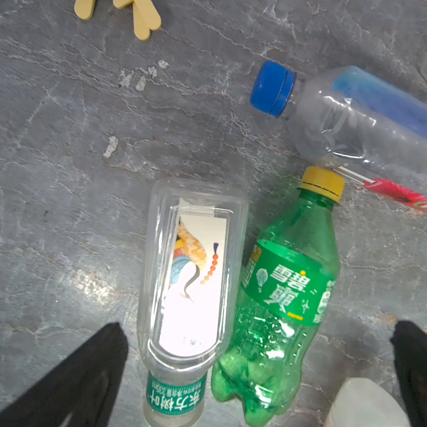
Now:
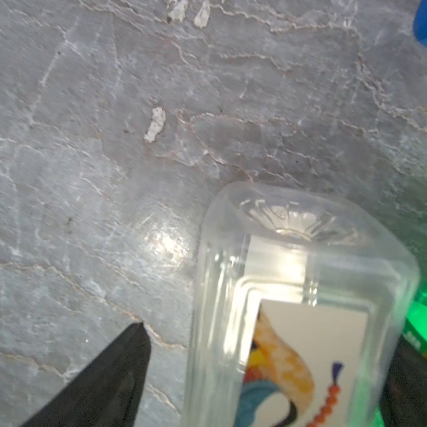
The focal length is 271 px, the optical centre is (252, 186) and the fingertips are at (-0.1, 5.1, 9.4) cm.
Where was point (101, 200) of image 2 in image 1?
[71, 196]
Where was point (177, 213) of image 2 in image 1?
[126, 202]
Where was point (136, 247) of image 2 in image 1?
[97, 227]
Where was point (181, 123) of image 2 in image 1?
[128, 146]
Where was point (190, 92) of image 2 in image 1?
[133, 127]
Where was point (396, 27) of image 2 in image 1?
[248, 95]
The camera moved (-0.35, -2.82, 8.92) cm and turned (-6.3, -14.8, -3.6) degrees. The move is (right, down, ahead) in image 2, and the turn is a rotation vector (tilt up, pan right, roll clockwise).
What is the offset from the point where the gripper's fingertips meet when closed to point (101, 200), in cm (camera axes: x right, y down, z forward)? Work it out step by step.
Same point in image 1: (71, 196)
Lens distortion: small
With the camera's turn undone = (71, 196) rotated by (6.3, 14.8, 3.6) degrees = (159, 159)
Parallax in x = 159 − 101 = 58 px
Pixels from centre = 159 − 252 = -93 px
Depth = (focal length × move right − pixels from centre × move ahead) ÷ parallax = (271 × (-0.35) − (-93) × 8.92) ÷ 58 = (-94.85 − (-829.56)) ÷ 58 = 734.71 ÷ 58 = 12.7 cm
Right of the camera = (x − centre x) × depth ÷ focal length = (101 − 252) × 12.7 ÷ 271 = -7.1 cm
Down from the camera = (y − centre y) × depth ÷ focal length = (200 − 186) × 12.7 ÷ 271 = 0.7 cm
Offset = (right, down, depth) − fingertips = (-7.1, 0.7, 12.7) − (-0.1, 5.1, 9.4) = (-7.0, -4.4, 3.3) cm
Is that point where the fingertips would close? no
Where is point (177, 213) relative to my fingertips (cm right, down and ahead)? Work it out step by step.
Same point in image 1: (126, 202)
Lens distortion: small
With the camera's turn undone = (126, 202) rotated by (6.3, 14.8, 3.6) degrees = (204, 167)
Parallax in y = 167 − 213 = -46 px
Pixels from centre = 167 − 186 = -19 px
Depth = (focal length × move down − pixels from centre × move ahead) ÷ parallax = (271 × (-2.82) − (-19) × 8.92) ÷ (-46) = (-764.22 − (-169.48)) ÷ (-46) = -594.74 ÷ (-46) = 12.9 cm
Right of the camera = (x − centre x) × depth ÷ focal length = (177 − 252) × 12.9 ÷ 271 = -3.6 cm
Down from the camera = (y − centre y) × depth ÷ focal length = (213 − 186) × 12.9 ÷ 271 = 1.3 cm
Offset = (right, down, depth) − fingertips = (-3.6, 1.3, 12.9) − (-0.1, 5.1, 9.4) = (-3.5, -3.8, 3.5) cm
Is that point where the fingertips would close? no
